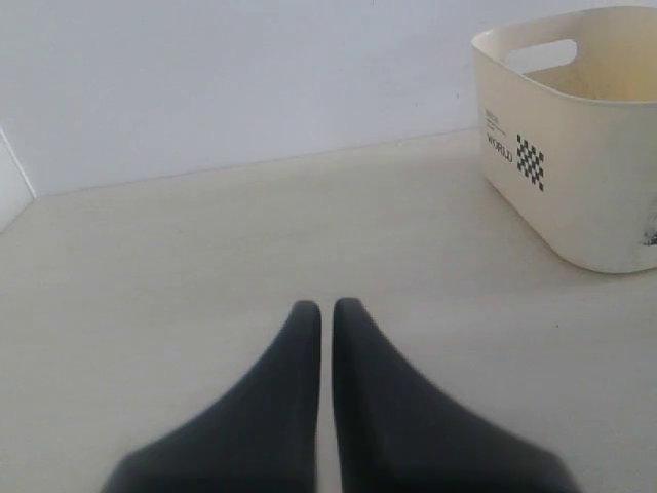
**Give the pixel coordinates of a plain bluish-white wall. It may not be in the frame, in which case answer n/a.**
(226, 83)

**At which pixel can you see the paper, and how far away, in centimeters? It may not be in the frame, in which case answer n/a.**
n/a

